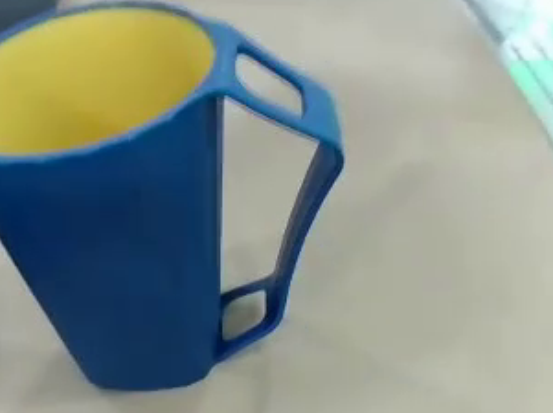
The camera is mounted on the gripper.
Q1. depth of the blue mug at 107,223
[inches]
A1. I'd say 6.3 inches.

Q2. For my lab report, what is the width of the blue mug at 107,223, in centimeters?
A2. 9.6 centimeters, roughly.

